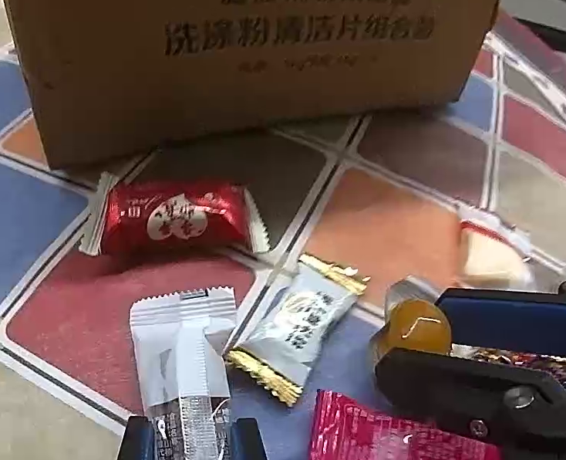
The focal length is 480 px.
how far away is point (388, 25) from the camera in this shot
About 20.2 centimeters
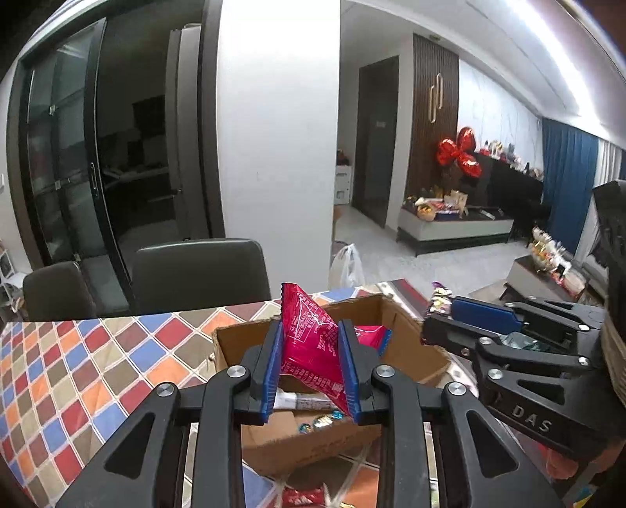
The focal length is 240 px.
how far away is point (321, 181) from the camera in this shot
About 120.5 centimeters
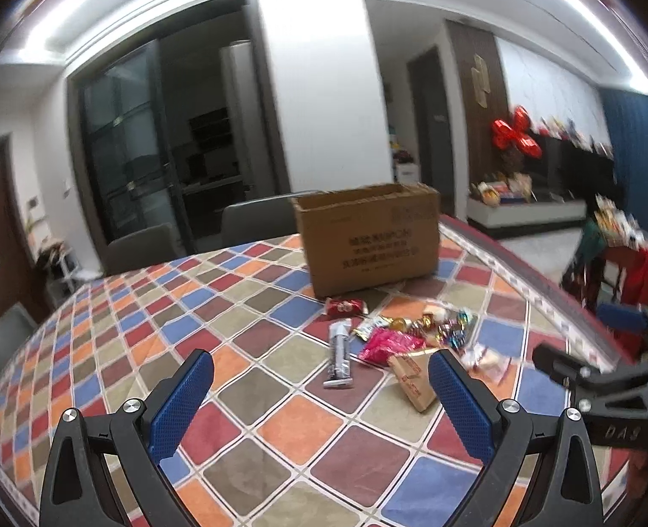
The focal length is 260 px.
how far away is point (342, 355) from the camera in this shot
About 29.5 centimeters
